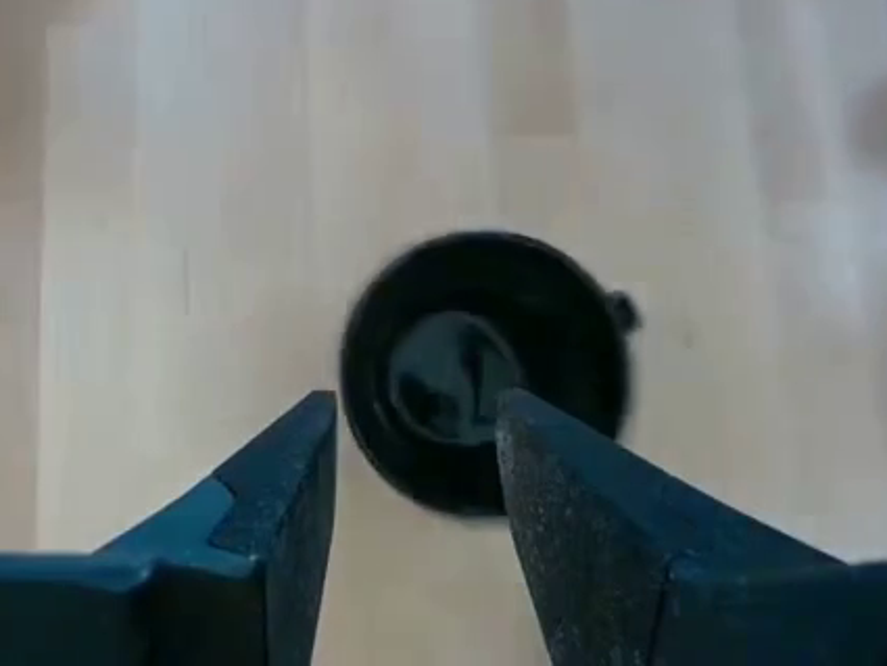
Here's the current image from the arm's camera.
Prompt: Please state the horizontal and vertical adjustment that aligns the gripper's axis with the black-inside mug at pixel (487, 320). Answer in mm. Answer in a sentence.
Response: The in-plane displacement from the gripper axis to the black-inside mug at pixel (487, 320) amounts to 49mm right and 57mm down.

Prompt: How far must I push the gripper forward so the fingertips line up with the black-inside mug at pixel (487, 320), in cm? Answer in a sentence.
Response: Moving straight along its axis, the tool tip reaches the level of the black-inside mug at pixel (487, 320) after 18.3cm.

